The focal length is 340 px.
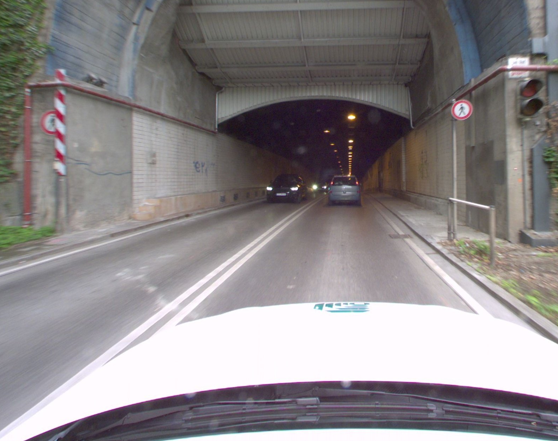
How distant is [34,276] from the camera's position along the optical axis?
6.03 metres

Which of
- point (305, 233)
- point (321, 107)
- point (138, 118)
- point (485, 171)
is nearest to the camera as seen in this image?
point (485, 171)

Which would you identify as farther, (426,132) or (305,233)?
(426,132)

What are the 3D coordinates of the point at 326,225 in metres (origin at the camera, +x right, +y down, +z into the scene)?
(1.47, 0.13, 10.37)

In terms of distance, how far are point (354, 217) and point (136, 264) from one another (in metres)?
7.50

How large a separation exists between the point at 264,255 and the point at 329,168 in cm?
6516

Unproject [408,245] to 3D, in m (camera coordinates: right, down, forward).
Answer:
(2.80, 0.56, 7.18)

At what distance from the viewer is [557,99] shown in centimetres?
580

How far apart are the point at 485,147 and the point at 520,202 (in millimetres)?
1605

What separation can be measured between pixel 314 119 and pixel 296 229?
14543mm

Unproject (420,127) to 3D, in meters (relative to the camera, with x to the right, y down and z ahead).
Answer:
(6.44, -4.11, 14.41)

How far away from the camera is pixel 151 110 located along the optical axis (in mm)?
11943

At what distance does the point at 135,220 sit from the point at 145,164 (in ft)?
6.18

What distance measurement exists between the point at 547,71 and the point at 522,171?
2.07 m

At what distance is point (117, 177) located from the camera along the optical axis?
10777 millimetres

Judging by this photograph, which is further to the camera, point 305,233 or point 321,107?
point 321,107

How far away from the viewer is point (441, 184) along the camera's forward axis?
37.5 feet

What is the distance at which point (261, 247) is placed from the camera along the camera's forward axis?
7518 millimetres

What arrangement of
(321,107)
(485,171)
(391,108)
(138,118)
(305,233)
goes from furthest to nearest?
(321,107) > (391,108) > (138,118) > (305,233) > (485,171)

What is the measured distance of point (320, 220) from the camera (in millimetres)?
11350

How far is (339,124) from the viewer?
2403 cm

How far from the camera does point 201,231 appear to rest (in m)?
9.97
